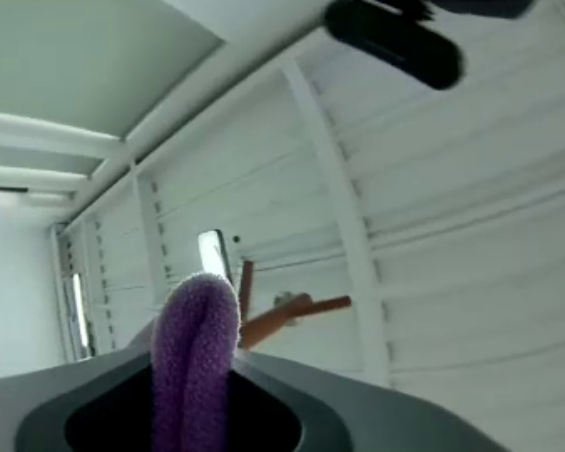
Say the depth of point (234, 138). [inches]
75.7 inches.
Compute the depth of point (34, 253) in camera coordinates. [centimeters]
I'd say 294.7 centimeters.
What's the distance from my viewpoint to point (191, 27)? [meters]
It's 1.326 meters away.
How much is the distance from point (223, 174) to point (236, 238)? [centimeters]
Around 52.4 centimeters.
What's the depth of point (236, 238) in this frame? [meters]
About 1.941 meters.
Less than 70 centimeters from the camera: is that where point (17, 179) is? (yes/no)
No.
